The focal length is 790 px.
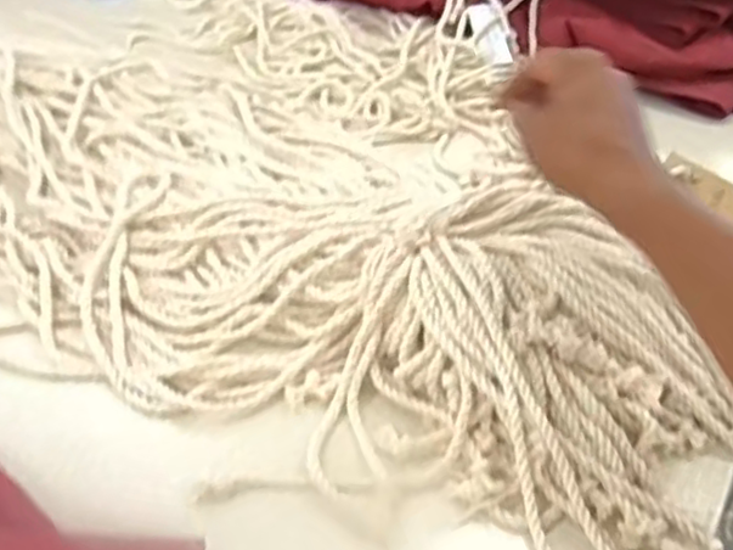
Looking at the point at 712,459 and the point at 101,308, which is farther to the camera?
the point at 101,308

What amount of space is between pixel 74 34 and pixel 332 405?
658mm

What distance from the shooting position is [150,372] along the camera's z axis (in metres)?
0.532

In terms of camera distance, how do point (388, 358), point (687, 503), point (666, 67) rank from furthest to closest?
point (666, 67) → point (388, 358) → point (687, 503)

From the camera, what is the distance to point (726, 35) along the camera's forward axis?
82.9 centimetres

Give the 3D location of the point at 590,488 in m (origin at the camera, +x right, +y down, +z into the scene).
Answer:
(0.130, 0.124, 0.436)

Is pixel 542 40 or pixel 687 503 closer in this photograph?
pixel 687 503

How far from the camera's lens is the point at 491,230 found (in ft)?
1.791

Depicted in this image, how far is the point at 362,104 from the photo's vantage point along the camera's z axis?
834mm

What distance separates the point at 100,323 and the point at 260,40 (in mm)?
499

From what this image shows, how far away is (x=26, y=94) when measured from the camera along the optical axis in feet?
2.529

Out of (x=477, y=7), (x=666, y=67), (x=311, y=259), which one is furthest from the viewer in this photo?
(x=477, y=7)

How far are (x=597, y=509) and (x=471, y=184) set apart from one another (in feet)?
1.157

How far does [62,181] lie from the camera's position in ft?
2.258

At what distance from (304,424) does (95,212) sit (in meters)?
0.272

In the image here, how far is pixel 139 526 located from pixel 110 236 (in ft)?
0.855

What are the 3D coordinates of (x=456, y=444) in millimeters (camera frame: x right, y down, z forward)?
(55, 103, 466)

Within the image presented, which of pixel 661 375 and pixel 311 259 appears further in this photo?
pixel 311 259

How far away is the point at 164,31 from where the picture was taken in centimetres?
99.1

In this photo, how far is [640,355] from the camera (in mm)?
487

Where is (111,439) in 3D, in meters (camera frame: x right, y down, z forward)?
(-0.157, 0.104, 0.498)

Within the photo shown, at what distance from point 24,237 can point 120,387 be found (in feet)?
0.567

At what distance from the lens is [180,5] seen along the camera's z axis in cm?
104.5
